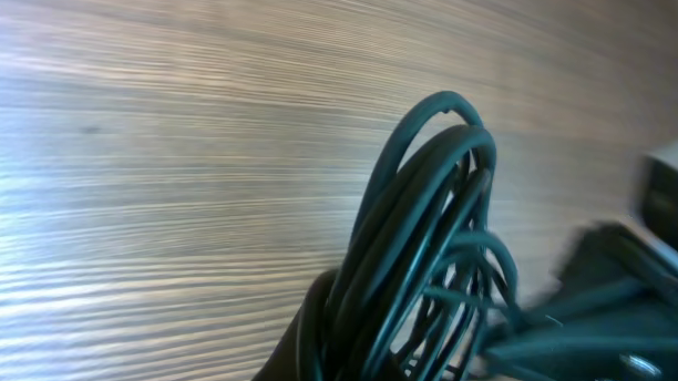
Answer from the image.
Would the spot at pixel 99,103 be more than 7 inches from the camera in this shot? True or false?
true

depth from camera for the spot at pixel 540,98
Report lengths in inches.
18.6

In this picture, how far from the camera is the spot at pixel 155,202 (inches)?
9.9

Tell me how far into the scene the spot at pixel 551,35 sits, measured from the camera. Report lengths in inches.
19.7

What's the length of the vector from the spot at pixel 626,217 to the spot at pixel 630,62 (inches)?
10.6

